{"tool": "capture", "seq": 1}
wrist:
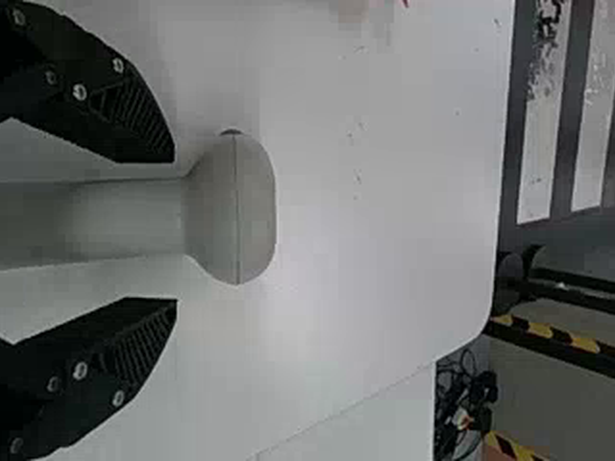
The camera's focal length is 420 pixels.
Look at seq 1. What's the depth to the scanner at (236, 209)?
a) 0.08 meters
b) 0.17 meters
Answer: b)
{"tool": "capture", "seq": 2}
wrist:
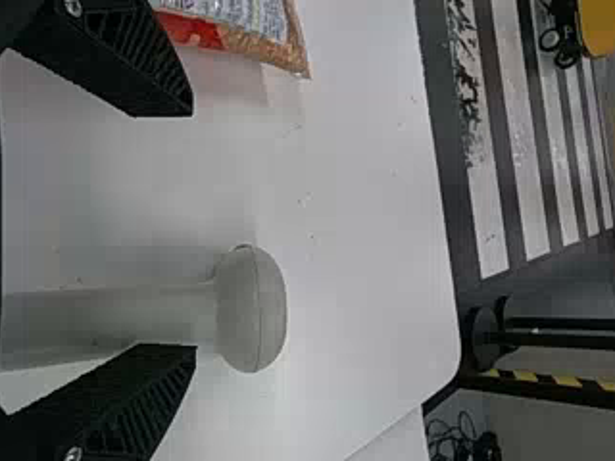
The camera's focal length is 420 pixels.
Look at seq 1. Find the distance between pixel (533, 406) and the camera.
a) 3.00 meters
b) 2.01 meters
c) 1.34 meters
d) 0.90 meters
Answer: b)
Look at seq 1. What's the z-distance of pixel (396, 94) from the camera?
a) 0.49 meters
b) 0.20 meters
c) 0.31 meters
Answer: c)
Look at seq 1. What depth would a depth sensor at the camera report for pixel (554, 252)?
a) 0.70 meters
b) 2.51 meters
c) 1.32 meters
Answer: b)
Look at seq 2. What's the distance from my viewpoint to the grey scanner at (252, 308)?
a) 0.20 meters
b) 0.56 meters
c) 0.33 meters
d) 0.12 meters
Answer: a)
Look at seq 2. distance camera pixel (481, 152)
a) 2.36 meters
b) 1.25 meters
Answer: a)
